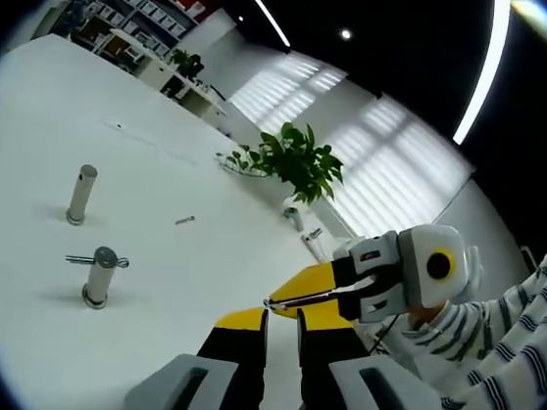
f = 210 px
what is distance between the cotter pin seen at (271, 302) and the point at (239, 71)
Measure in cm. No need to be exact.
Approx. 486 centimeters

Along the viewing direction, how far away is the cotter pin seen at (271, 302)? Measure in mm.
Approx. 127 millimeters

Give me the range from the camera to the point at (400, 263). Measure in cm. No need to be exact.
Approx. 16 centimeters

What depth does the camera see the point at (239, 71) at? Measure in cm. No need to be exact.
Approx. 387 centimeters

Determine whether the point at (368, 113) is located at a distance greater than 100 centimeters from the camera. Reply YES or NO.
YES

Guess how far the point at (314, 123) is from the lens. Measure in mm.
Approx. 2811 millimeters

